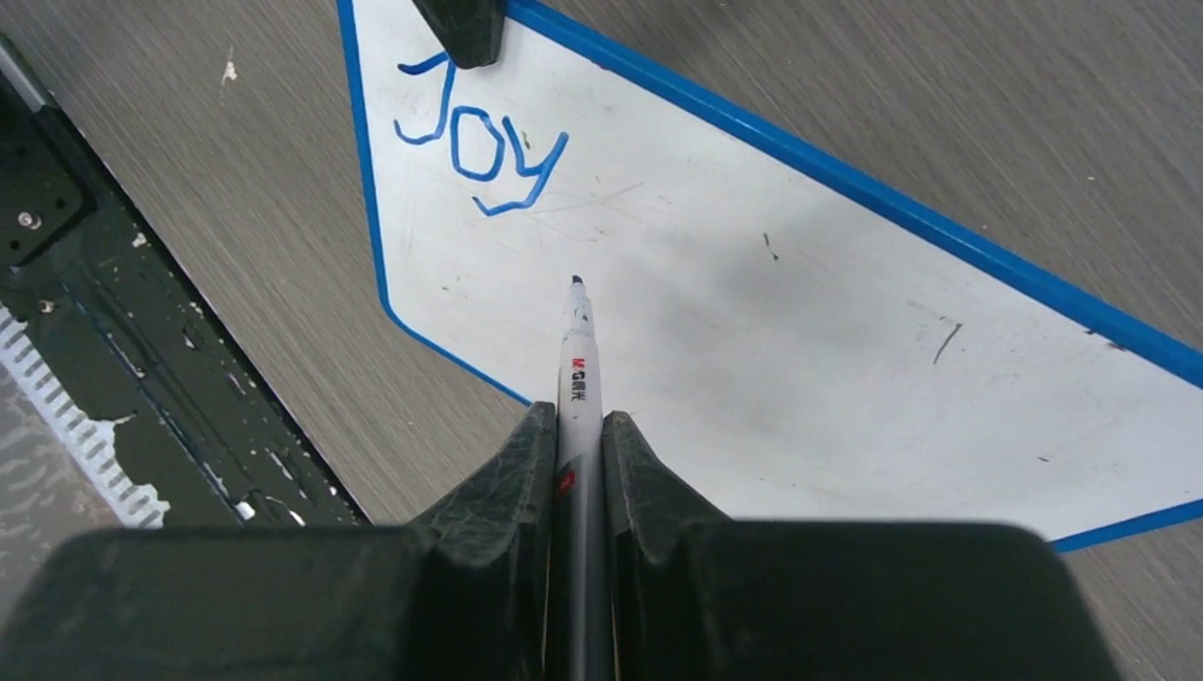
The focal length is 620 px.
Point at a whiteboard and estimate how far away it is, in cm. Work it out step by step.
Location: (858, 372)
Opposite edges: (353, 107), (1142, 528)
Size in the image = √((1142 - 353)² + (528 - 107)²) = 894 px
Actual size ≈ 29.8 cm
Depth = focal length · actual size / size in the image = 620 · 29.8 / 894 = 20.7 cm
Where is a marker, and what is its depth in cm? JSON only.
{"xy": [578, 613], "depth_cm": 9.5}
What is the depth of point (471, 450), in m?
0.36
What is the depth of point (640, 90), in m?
0.16
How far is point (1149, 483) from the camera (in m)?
0.17
